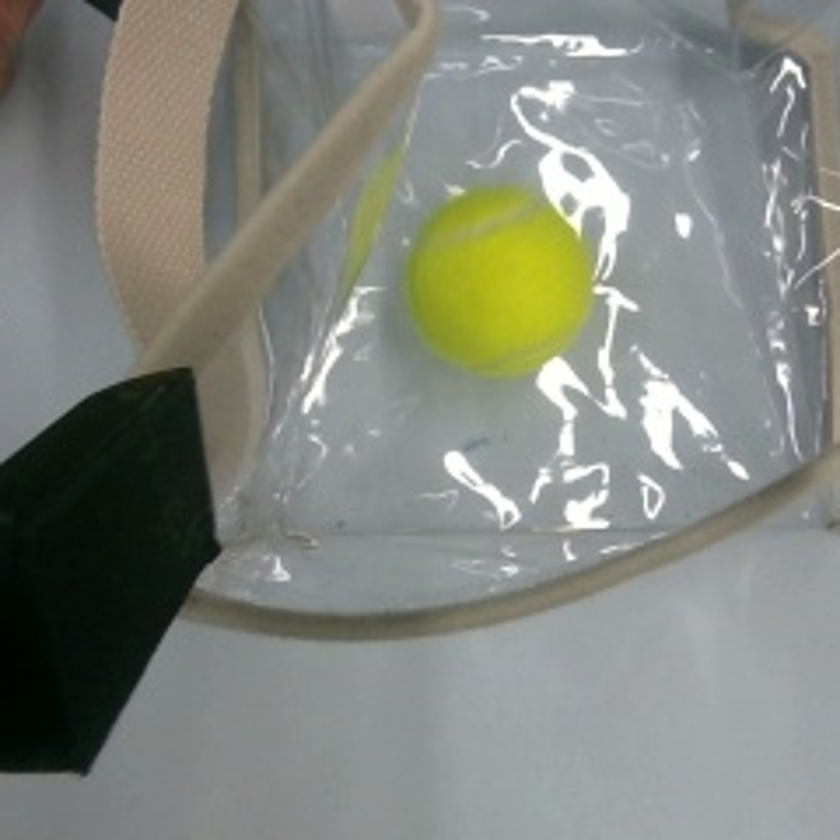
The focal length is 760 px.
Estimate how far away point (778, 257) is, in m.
0.329
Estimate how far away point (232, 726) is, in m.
0.307
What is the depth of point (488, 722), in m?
0.315
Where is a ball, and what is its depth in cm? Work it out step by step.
Location: (502, 260)
Endpoints: (433, 217), (564, 349)
Apparent size = sqrt((564 - 433)^2 + (349 - 217)^2) = 186 px
Physical size ≈ 7.2 cm
Depth = focal length * physical size / apparent size = 760 * 7.2 / 186 = 29.4 cm
